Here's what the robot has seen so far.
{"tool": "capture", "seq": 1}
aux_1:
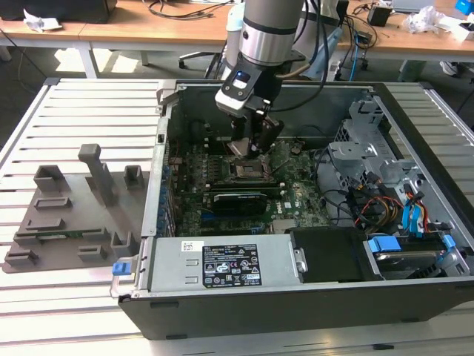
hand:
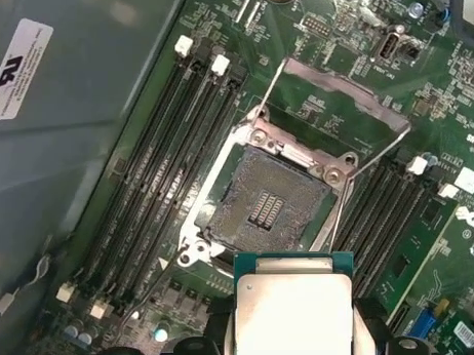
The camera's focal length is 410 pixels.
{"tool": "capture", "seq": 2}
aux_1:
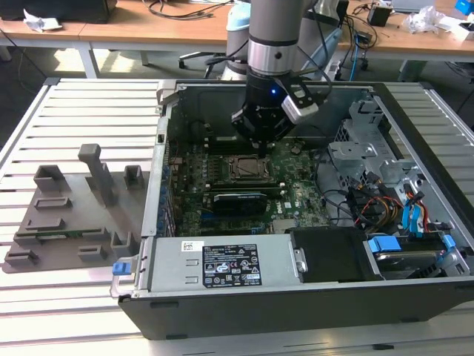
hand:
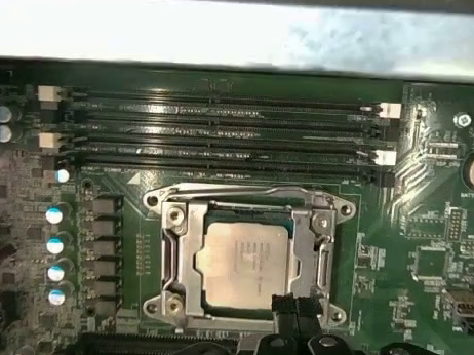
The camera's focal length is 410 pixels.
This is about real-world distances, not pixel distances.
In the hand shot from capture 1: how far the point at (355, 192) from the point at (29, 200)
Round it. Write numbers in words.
sixteen centimetres

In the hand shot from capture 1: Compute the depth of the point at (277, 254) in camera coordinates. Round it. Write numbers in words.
fifteen centimetres

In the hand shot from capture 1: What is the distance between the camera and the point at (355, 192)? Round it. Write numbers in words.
twenty-three centimetres

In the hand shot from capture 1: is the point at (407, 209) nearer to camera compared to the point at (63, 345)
yes

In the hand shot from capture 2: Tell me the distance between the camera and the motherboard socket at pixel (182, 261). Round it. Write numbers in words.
twenty centimetres

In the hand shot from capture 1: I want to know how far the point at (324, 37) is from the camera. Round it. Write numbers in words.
twenty-one centimetres

